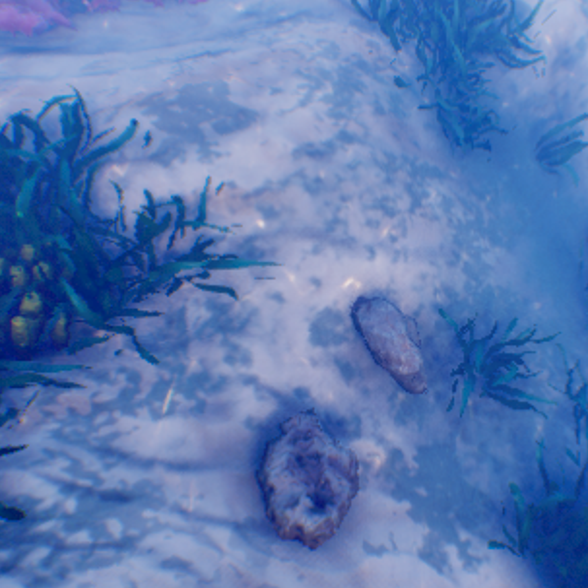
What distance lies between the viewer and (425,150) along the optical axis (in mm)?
8827

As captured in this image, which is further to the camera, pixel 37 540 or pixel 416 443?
pixel 416 443

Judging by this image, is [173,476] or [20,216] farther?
[20,216]

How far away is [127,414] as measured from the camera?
20.2ft

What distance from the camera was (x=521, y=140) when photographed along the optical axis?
32.6 ft

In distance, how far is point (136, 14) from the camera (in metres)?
11.1

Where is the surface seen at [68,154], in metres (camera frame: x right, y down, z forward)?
(-2.42, -1.54, 7.60)

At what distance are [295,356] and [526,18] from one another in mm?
7259

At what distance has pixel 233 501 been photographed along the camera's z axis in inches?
224

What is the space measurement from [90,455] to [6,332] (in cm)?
150

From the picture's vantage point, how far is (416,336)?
294 inches

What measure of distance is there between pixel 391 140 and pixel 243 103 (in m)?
1.97

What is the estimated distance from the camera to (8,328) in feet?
21.0

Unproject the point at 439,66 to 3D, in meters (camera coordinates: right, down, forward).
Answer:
(2.33, -3.55, 9.62)

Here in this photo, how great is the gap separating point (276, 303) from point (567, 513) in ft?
13.2

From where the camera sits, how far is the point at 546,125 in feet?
33.1

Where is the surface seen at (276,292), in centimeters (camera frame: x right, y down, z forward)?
(-14, -1, 720)

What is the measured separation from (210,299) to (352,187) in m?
2.27

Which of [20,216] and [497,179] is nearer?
[20,216]

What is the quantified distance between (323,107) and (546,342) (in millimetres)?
4477

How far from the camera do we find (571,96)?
10097 mm

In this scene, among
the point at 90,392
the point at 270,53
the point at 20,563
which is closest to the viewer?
the point at 20,563

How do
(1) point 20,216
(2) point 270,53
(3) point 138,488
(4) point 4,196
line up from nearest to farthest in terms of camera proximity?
(3) point 138,488, (1) point 20,216, (4) point 4,196, (2) point 270,53
